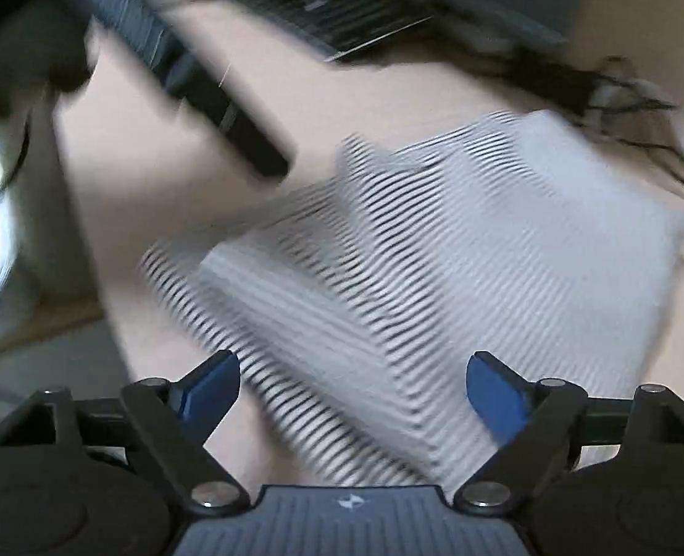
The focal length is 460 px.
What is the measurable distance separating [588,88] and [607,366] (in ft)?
1.201

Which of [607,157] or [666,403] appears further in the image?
[607,157]

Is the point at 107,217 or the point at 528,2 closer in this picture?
the point at 107,217

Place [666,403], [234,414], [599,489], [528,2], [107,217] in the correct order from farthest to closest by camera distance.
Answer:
[528,2] > [107,217] > [234,414] > [666,403] > [599,489]

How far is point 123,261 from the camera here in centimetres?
21.5

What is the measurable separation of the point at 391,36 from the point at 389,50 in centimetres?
4.7

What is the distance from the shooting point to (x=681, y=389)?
8.83 inches

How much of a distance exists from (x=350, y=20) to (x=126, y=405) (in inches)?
17.28

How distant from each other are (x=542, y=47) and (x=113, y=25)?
316 millimetres

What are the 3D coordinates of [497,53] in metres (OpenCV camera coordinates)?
(0.186, -0.268, 0.487)

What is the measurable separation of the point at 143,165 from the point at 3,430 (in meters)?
0.231

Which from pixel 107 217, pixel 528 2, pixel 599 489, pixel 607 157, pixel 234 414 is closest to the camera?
pixel 599 489

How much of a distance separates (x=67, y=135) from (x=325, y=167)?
0.185m

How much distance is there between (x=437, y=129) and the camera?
36.5 centimetres

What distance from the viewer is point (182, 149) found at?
0.280 meters

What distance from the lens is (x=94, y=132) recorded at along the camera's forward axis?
0.277 metres

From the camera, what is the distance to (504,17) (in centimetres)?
32.3

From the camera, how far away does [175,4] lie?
47.5 centimetres

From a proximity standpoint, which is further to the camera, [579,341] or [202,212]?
[202,212]

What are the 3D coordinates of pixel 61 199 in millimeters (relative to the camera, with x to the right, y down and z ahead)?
(-357, -94, 504)

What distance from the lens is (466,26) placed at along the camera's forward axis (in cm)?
50.1

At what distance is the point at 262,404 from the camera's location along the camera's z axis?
0.579 ft

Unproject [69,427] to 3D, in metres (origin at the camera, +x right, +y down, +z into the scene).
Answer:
(-0.048, 0.027, 0.069)
